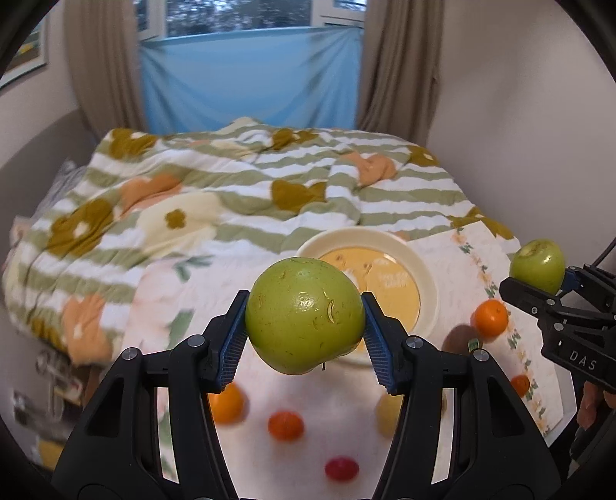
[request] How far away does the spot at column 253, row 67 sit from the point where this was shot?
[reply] Around 1.083 meters
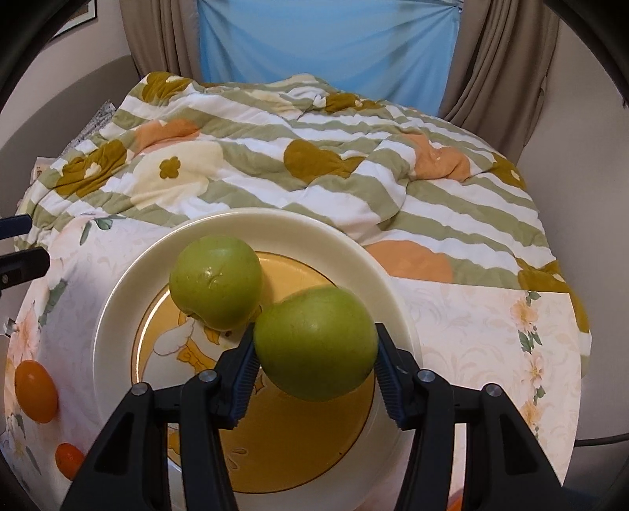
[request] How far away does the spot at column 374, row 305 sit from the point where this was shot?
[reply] Around 0.140 meters
